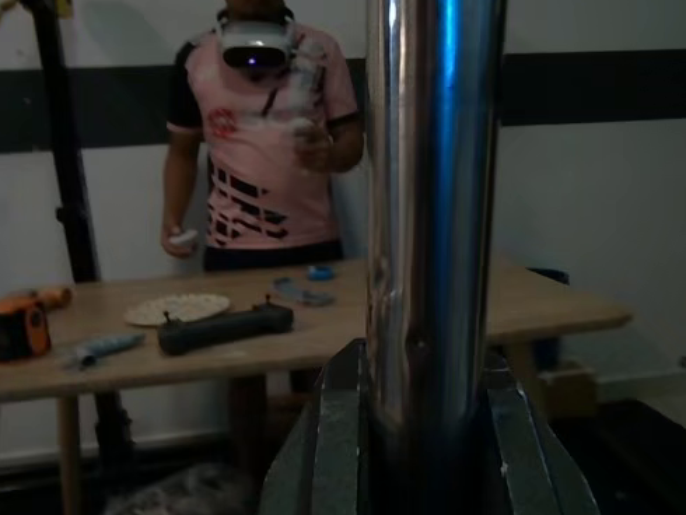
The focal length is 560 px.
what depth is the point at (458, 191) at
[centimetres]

6.9 cm.

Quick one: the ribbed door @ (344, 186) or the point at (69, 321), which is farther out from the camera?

I can't answer that: there isn't a ribbed door in the photo.

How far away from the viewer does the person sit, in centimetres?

121.2 cm.

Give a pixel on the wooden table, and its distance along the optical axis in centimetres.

(245, 358), 73.7 cm

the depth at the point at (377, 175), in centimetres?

7.3 cm.

